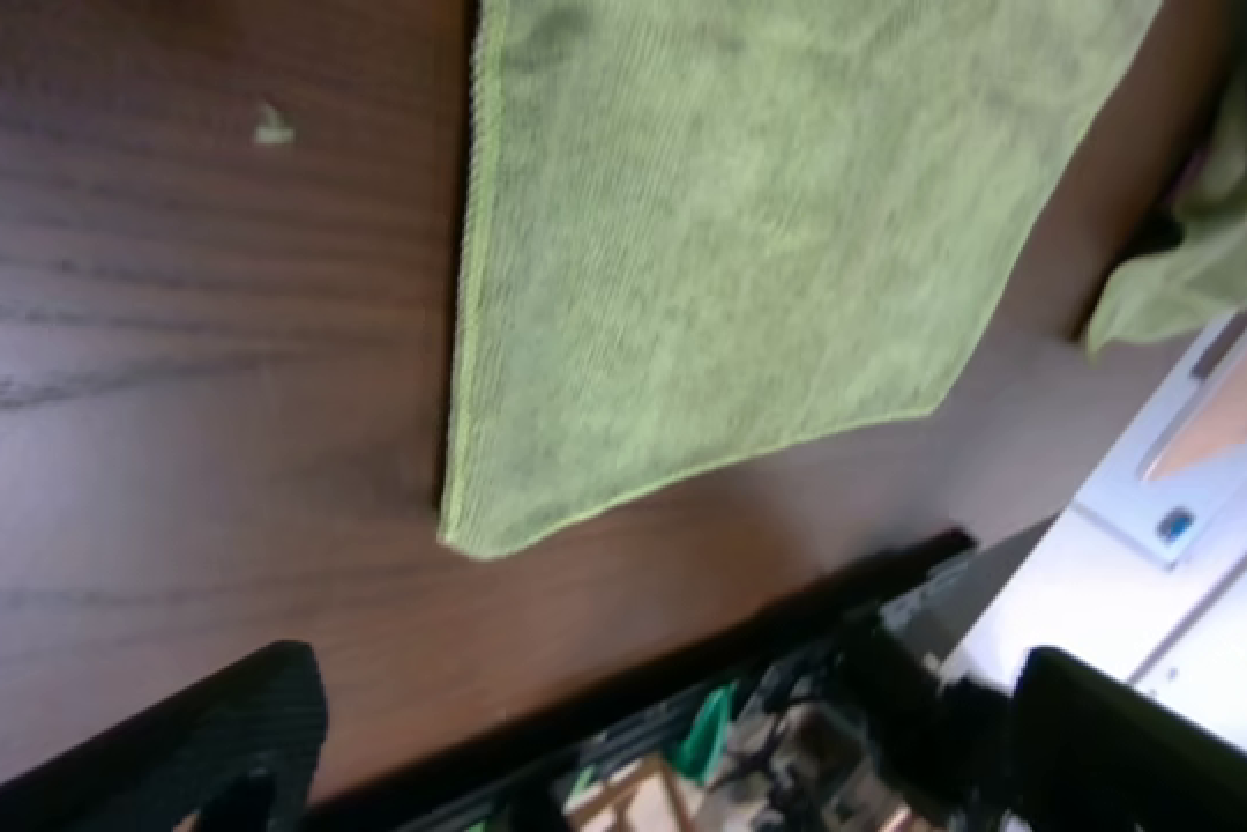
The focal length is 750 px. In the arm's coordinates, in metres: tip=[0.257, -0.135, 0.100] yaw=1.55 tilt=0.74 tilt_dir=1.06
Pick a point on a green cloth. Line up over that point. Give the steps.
Green cloth: at (770, 165)
Where the gripper would land: (316, 278)
Offset right in the picture ~ 0.133 m
Offset up in the picture ~ -0.013 m (measured parallel to the ground, though from here the point appears above the landing spot)
Picture right, in the arm's axes = (cos(yaw), sin(yaw)) = (cos(1.55), sin(1.55)) = (0.021, 1.000)
Picture up, in the arm's axes = (-sin(yaw), cos(yaw)) = (-1.000, 0.021)
Move = offset right * picture right + offset up * picture up = 0.133 * (0.021, 1.000) + (-0.013) * (-1.000, 0.021) = (0.016, 0.133) m
Goal = tip + move = (0.257, -0.135) + (0.016, 0.133) = (0.273, -0.002) m
Length of the move = sqrt(0.016**2 + 0.133**2) = 0.134 m
Already lined up (within 0.02 m)? 0.134 >= 0.02, so no
